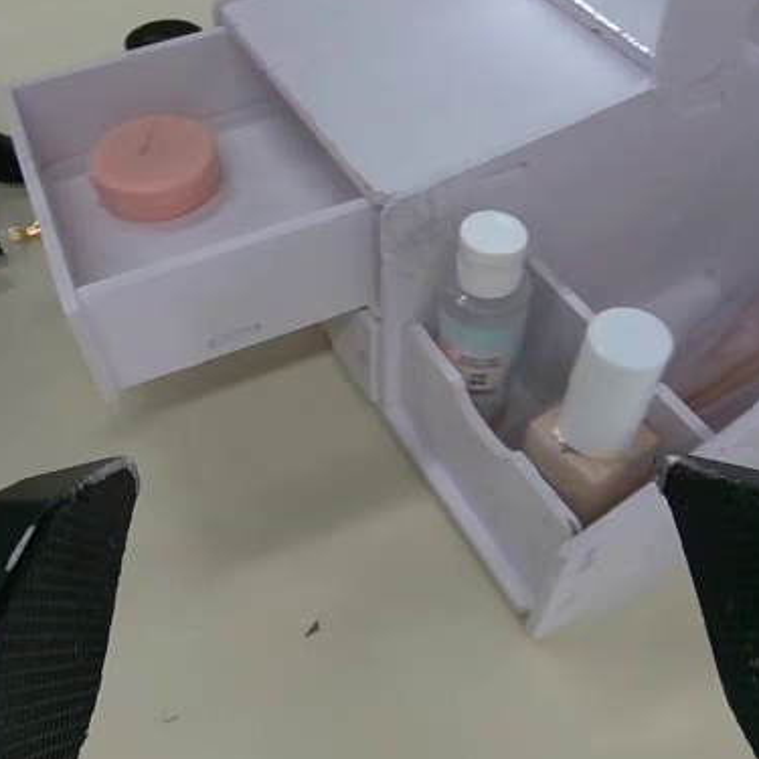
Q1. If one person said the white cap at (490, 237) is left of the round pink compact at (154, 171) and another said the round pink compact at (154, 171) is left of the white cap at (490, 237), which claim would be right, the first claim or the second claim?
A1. the second claim

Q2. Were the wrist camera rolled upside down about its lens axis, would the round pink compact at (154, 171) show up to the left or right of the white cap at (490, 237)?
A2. right

